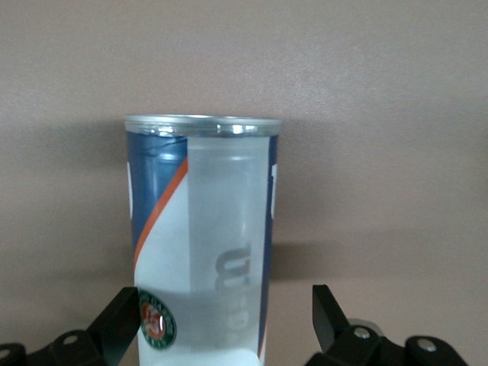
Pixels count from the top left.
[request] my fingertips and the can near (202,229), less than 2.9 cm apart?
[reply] No.
